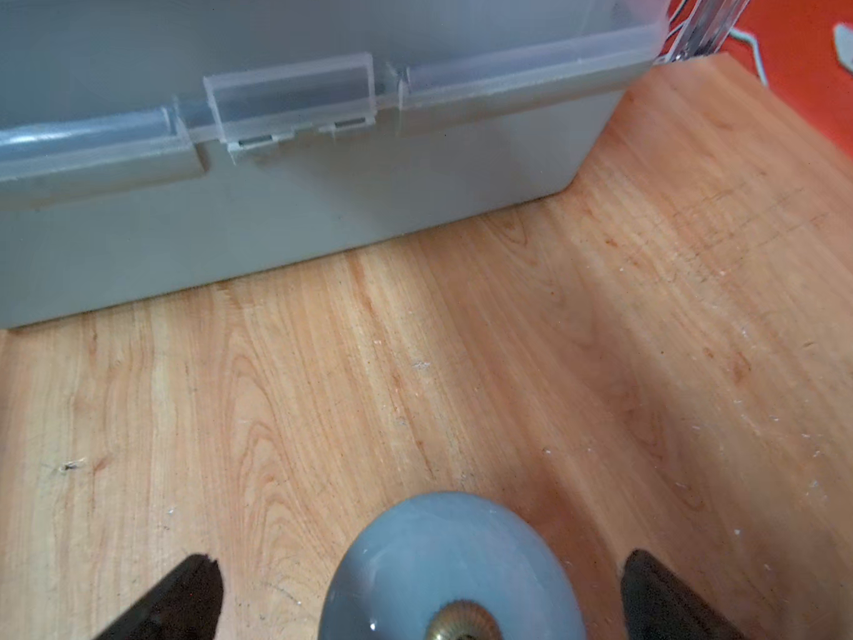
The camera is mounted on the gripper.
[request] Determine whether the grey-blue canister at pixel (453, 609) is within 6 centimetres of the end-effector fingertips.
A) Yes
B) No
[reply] A) Yes
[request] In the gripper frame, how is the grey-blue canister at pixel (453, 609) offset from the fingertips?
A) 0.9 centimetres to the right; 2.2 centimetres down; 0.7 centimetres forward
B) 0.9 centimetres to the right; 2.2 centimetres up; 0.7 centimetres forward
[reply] A) 0.9 centimetres to the right; 2.2 centimetres down; 0.7 centimetres forward
